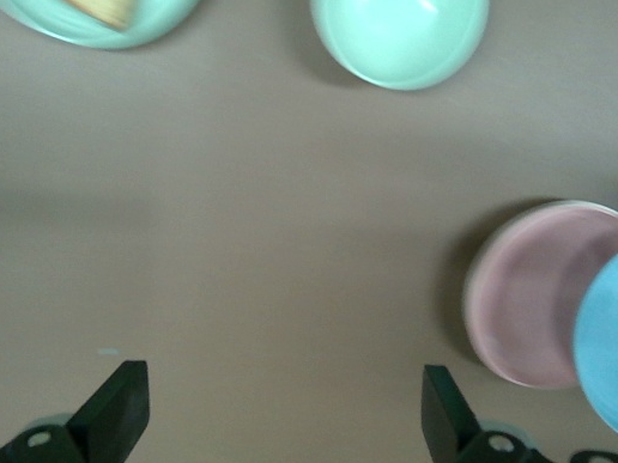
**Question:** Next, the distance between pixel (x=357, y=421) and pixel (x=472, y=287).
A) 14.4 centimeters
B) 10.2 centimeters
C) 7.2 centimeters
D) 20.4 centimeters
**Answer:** D)

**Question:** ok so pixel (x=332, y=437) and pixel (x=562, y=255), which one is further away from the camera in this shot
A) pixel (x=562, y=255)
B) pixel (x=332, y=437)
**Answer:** B)

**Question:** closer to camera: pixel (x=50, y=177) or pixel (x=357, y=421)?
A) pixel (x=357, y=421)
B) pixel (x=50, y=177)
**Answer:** B)

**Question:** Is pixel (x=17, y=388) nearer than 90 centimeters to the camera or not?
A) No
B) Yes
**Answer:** B)

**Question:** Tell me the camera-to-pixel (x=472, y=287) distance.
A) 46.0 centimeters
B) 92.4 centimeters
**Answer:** A)

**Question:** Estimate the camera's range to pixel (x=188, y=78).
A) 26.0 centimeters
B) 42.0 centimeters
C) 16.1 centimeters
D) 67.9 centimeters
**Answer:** B)

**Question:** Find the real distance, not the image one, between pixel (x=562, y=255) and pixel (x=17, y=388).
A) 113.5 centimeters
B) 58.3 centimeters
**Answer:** B)

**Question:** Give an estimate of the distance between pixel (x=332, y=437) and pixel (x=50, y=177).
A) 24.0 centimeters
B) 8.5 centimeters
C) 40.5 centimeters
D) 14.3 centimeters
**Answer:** C)

